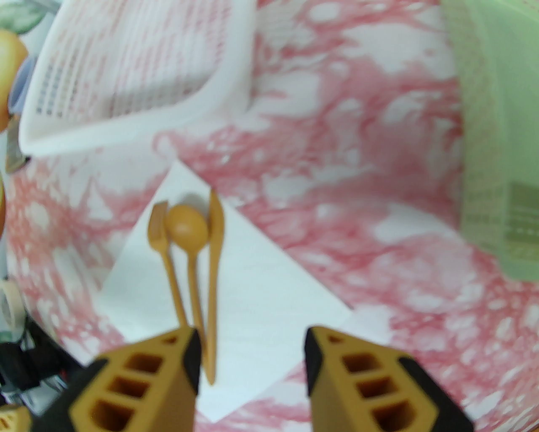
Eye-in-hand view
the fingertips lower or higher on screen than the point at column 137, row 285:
lower
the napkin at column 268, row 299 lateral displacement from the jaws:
1.0 cm right
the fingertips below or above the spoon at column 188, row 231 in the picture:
below
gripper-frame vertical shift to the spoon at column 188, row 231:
3.9 cm down
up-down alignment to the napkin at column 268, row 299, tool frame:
8.4 cm down
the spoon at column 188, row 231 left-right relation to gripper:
left
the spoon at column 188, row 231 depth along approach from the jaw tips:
13.2 cm
